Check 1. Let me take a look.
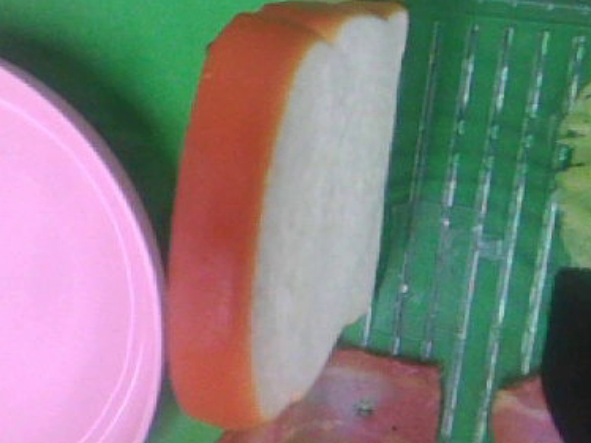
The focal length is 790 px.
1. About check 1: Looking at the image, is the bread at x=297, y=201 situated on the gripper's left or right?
right
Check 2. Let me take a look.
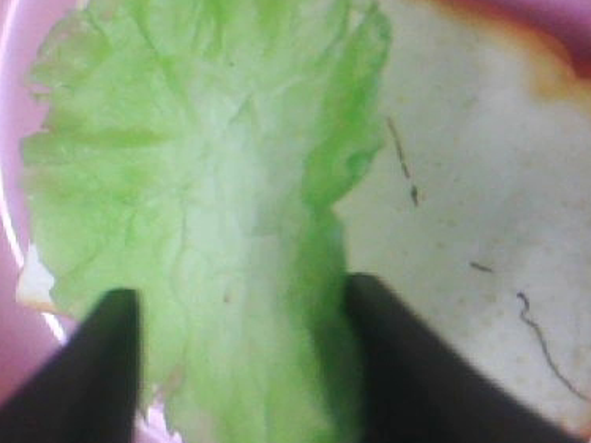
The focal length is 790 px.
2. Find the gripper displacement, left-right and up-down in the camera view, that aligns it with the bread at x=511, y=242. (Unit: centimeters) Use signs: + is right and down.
(5, 0)
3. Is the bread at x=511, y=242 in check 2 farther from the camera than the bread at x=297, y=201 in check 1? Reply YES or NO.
NO
